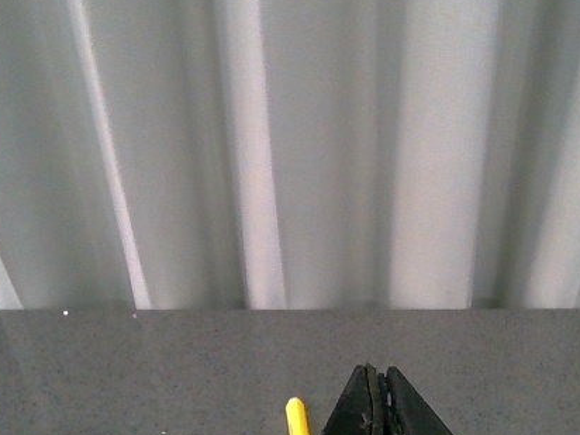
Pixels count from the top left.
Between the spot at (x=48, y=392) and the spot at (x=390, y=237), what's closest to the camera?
The spot at (x=48, y=392).
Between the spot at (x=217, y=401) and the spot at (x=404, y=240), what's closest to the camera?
The spot at (x=217, y=401).
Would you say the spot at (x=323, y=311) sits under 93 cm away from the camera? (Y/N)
Y.
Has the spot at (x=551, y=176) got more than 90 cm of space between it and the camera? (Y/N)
N.
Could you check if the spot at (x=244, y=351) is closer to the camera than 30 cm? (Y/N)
N.
